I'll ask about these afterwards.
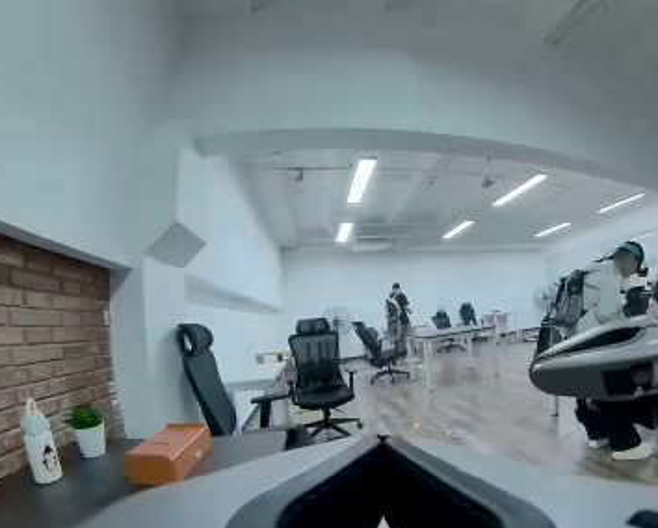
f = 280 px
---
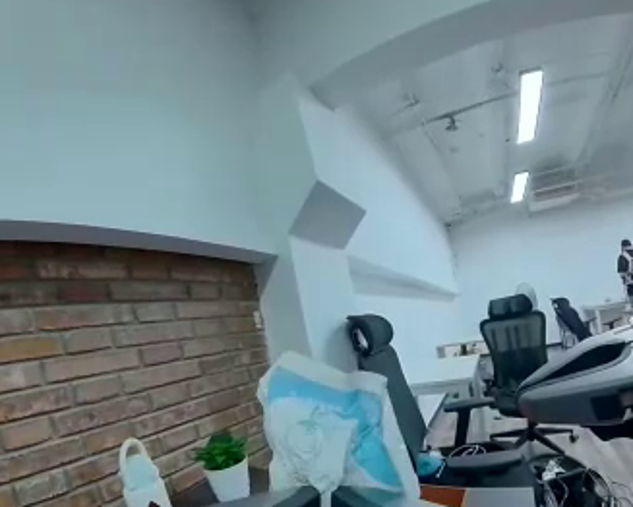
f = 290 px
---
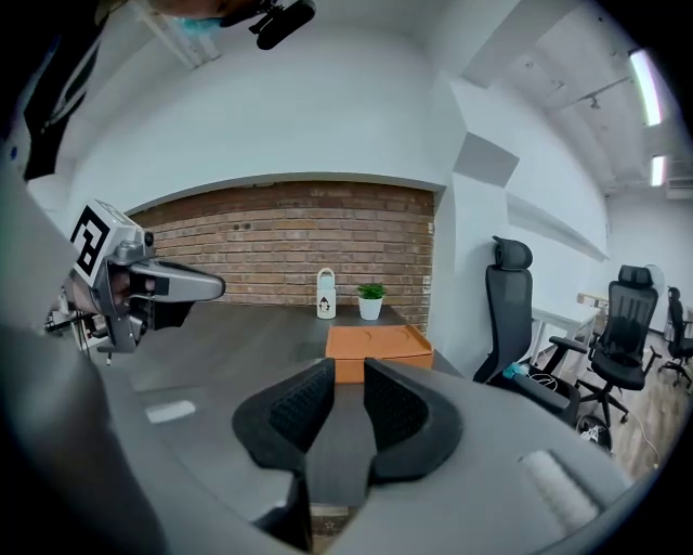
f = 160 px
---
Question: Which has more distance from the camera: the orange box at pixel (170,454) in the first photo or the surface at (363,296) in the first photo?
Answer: The surface at (363,296) in the first photo, by depth.

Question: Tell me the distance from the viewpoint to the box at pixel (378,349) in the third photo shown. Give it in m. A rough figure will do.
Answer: 0.4 metres from the camera.

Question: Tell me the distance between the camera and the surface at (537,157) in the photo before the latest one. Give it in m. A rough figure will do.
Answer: Maybe 4.1 metres.

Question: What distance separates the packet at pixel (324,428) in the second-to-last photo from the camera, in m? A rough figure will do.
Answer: That's 0.1 metres.

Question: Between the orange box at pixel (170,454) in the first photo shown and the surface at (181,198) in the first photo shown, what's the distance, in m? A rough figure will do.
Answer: Estimated: 1.1 metres.

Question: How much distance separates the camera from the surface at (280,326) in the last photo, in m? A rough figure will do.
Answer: Around 0.6 metres.

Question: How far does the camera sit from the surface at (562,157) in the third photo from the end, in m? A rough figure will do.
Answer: The camera is 1.6 metres from the surface at (562,157) in the third photo from the end.

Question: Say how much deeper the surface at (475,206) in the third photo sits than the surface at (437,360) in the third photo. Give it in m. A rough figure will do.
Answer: About 0.3 metres further away.

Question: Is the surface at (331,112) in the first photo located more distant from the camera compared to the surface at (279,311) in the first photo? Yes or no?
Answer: no

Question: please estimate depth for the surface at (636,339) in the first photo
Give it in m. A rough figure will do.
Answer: It's 0.1 metres away.

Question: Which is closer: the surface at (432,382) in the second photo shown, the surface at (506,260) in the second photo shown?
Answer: the surface at (432,382) in the second photo shown

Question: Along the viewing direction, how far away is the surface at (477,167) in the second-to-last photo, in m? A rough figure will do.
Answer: About 4.3 metres.

